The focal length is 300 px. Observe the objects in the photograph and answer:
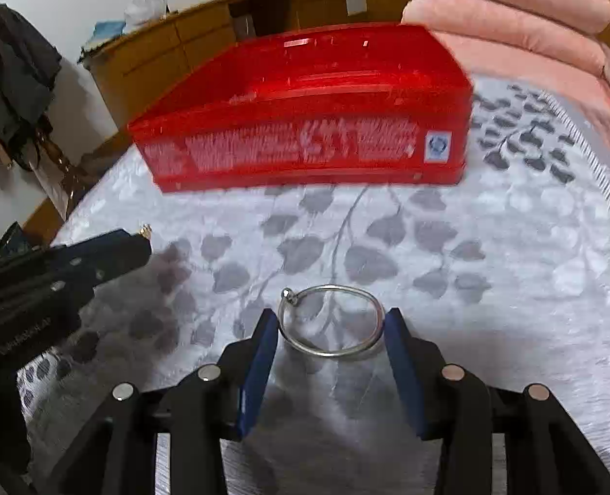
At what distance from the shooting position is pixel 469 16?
0.533m

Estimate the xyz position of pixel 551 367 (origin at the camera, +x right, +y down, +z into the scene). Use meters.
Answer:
(0.111, 0.056, 0.093)

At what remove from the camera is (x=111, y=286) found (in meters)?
0.182

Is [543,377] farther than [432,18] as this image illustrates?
No

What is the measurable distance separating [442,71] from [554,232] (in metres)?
0.169

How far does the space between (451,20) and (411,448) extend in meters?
0.929

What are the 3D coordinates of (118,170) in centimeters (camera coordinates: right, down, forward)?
(-22.4, -8.9, 29.7)

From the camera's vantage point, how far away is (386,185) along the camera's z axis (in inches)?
7.43

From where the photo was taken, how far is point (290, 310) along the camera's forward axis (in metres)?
0.147

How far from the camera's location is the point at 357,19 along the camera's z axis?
9.164ft

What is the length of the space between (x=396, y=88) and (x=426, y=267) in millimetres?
96

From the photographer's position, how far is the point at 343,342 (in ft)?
0.422

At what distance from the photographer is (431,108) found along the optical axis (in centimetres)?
13.9

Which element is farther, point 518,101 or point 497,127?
point 518,101

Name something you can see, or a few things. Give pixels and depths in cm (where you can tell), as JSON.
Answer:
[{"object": "thin silver bangle", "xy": [326, 354]}, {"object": "red tin", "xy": [302, 150], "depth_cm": 17.9}]

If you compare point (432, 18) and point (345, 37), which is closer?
point (345, 37)

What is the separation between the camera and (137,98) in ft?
3.973

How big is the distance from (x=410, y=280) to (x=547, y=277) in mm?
80
